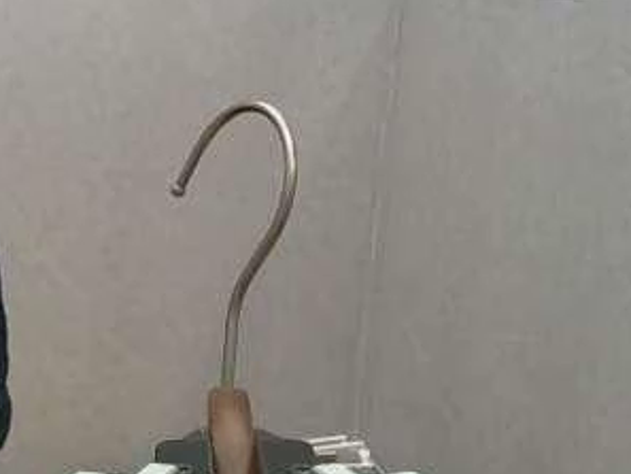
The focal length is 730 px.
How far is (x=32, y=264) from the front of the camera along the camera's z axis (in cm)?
89.2

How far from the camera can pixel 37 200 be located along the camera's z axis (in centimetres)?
89.5

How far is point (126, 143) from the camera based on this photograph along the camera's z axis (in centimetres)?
93.7

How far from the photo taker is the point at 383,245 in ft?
3.819

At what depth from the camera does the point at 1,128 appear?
874 millimetres

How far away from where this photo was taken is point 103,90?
92.1cm

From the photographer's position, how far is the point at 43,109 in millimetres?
892

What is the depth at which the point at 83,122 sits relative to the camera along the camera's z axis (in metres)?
0.912

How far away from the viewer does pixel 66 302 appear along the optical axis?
2.983 feet
